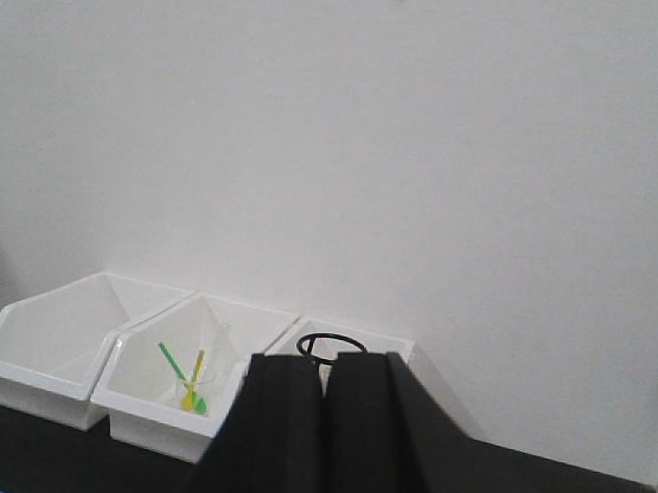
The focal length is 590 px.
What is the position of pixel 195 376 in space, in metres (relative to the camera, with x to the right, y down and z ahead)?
(-0.157, 0.153, 0.687)

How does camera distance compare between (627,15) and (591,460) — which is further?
(591,460)

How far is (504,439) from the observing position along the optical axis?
77.4 cm

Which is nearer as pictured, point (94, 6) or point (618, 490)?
point (618, 490)

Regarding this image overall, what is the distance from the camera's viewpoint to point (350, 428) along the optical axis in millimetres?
91

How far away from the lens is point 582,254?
2.313 ft

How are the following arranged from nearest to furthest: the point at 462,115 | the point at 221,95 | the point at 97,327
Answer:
the point at 462,115
the point at 221,95
the point at 97,327

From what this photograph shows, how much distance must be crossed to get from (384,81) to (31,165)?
0.556m

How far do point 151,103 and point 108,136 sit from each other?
0.284 ft

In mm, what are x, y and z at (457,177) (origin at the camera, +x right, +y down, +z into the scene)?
(159, -86, 727)

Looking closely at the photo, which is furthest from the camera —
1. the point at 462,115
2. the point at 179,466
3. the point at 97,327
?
the point at 97,327

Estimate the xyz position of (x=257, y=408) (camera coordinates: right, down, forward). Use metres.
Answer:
(-0.011, 0.026, 0.094)

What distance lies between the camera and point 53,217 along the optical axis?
901 millimetres

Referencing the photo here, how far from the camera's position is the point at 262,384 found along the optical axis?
101 mm

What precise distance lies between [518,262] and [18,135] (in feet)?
2.463

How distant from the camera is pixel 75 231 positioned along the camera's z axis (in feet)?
2.938

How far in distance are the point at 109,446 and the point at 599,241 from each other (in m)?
0.612

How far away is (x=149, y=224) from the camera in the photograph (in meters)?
0.857

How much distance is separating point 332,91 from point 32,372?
489 millimetres

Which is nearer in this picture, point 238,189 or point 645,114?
point 645,114

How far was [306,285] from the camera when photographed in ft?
2.654

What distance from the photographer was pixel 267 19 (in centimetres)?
75.2

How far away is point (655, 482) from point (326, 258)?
0.491 metres
